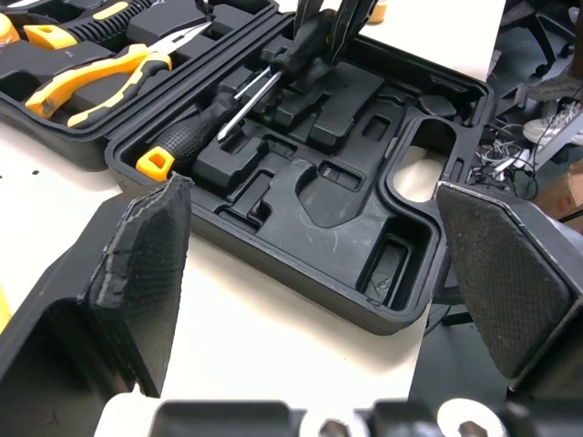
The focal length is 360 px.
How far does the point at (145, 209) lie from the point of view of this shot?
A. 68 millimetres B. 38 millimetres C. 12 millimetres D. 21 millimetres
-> A
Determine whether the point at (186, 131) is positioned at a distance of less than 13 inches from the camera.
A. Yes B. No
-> A
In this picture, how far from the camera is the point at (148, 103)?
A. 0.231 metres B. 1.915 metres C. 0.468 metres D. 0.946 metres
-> A
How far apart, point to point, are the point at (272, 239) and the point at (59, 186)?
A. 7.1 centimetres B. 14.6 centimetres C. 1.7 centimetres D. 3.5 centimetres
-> B
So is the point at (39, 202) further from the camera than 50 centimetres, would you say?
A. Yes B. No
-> B
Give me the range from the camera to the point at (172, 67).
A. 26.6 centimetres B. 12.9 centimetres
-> A
